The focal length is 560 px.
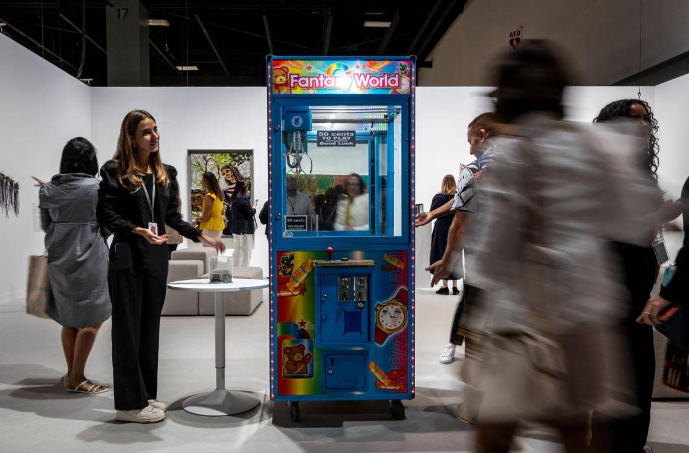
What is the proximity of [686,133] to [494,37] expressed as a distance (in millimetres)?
3663

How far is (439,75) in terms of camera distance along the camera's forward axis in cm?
1364

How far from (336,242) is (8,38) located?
6.28m

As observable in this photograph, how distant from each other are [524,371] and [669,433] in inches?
82.8

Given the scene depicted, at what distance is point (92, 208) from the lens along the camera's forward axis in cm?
375

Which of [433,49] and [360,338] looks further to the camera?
[433,49]

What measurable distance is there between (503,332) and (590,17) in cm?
688

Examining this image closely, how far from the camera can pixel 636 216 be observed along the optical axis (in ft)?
4.68

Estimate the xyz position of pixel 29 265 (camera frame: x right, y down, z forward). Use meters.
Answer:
(-2.15, 0.26, 3.83)

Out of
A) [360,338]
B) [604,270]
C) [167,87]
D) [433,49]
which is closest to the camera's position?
[604,270]

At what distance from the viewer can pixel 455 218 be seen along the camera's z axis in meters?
2.92

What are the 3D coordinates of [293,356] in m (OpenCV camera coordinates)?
(-0.29, 0.74, 3.20)

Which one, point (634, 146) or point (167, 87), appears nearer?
point (634, 146)

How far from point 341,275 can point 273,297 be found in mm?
405

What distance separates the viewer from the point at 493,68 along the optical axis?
1.59 m

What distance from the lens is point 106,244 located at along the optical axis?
3.96 meters

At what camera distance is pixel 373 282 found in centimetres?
317

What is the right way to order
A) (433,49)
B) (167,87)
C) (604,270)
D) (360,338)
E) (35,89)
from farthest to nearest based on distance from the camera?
(433,49) > (167,87) > (35,89) > (360,338) > (604,270)

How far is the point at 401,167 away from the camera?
3162 mm

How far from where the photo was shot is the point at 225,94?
9.53 metres

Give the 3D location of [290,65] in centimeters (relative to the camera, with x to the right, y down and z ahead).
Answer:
(-30, -89, 309)

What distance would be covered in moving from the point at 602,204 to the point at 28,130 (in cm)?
800
